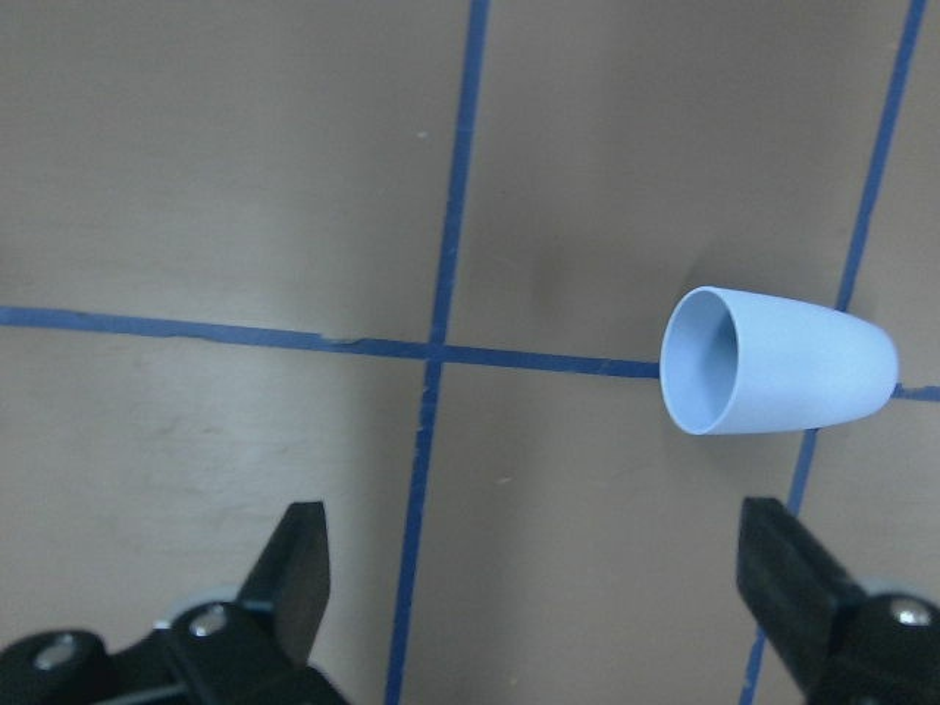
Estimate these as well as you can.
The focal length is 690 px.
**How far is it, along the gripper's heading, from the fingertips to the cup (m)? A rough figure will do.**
0.18 m along the approach axis.

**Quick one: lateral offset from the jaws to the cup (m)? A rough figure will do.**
Around 0.11 m to the right.

